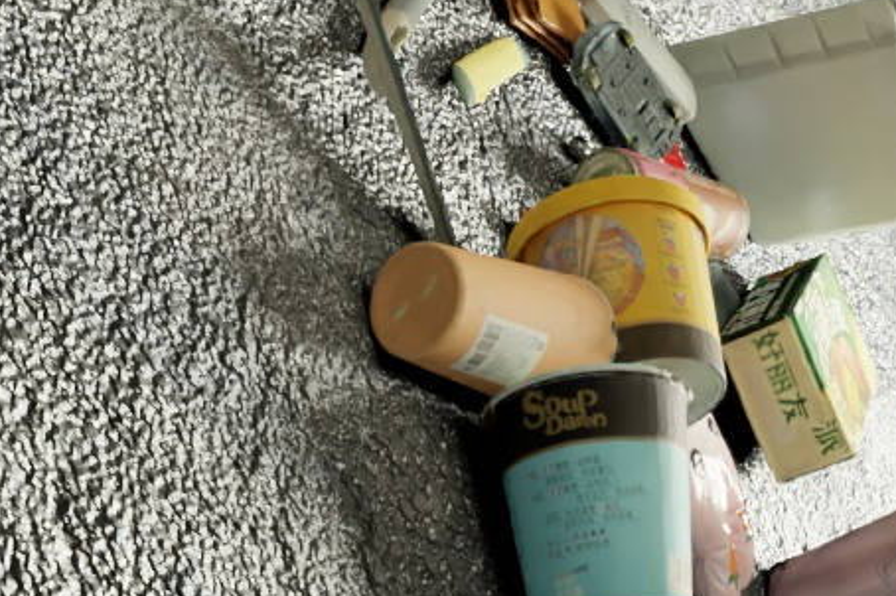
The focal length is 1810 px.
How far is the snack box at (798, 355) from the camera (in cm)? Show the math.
Edge pixels: (763, 276), (838, 462)
Actual span ≈ 15.0 cm
Span in the image = sqrt((838 - 763)^2 + (462 - 276)^2) = 201 px
Depth = focal length * actual span / span in the image = 1810 * 15.0 / 201 = 135.1 cm
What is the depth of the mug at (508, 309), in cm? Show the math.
Edge pixels: (370, 296), (613, 358)
Actual span ≈ 12.8 cm
Span in the image = sqrt((613 - 370)^2 + (358 - 296)^2) = 251 px
Depth = focal length * actual span / span in the image = 1810 * 12.8 / 251 = 92.3 cm
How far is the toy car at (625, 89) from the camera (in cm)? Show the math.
Edge pixels: (584, 31), (665, 155)
Actual span ≈ 10.7 cm
Span in the image = sqrt((665 - 584)^2 + (155 - 31)^2) = 148 px
Depth = focal length * actual span / span in the image = 1810 * 10.7 / 148 = 130.9 cm
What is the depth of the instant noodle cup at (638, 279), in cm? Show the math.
Edge pixels: (530, 209), (724, 395)
Actual span ≈ 15.1 cm
Span in the image = sqrt((724 - 530)^2 + (395 - 209)^2) = 269 px
Depth = focal length * actual span / span in the image = 1810 * 15.1 / 269 = 101.6 cm
